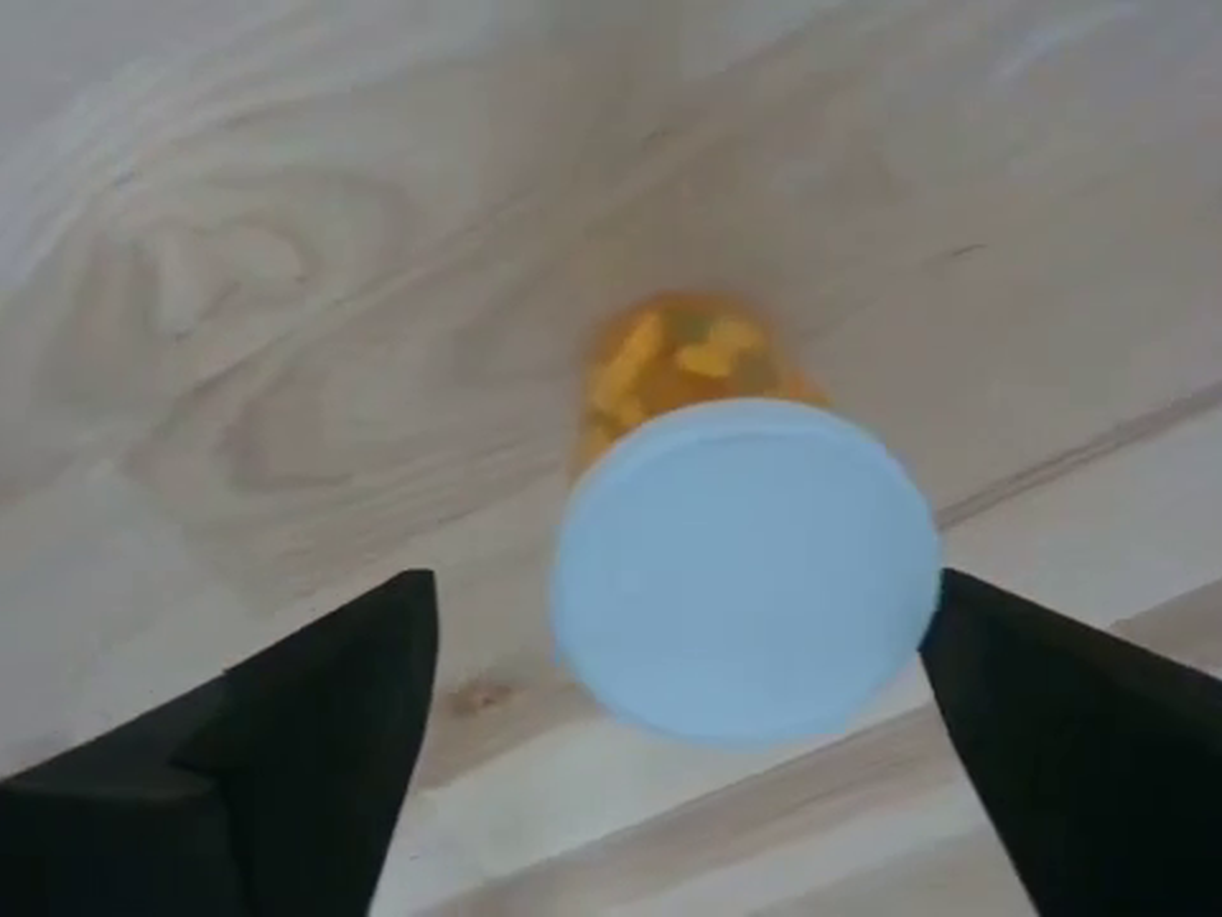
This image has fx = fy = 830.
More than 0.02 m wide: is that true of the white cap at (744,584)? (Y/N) Y
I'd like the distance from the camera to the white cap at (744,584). The white cap at (744,584) sits about 0.094 m away.
